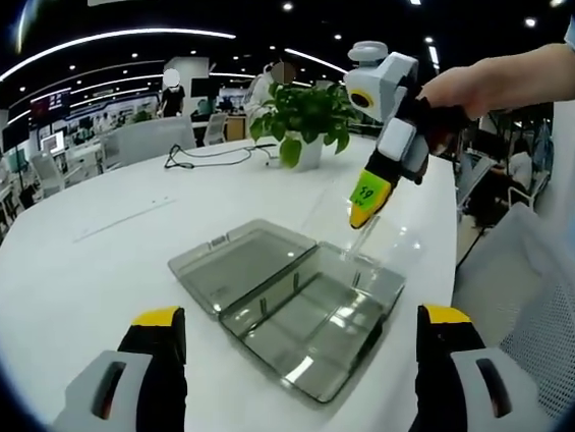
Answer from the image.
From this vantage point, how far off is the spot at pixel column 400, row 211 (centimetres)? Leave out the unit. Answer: 46.3
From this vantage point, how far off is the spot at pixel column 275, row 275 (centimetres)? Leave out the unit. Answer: 22.1
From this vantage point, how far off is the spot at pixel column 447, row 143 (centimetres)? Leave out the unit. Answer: 17.4
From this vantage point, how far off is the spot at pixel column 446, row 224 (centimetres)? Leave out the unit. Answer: 41.2
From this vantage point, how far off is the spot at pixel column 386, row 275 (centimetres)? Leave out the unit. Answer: 21.6
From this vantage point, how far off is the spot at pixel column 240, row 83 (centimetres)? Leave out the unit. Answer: 479.1
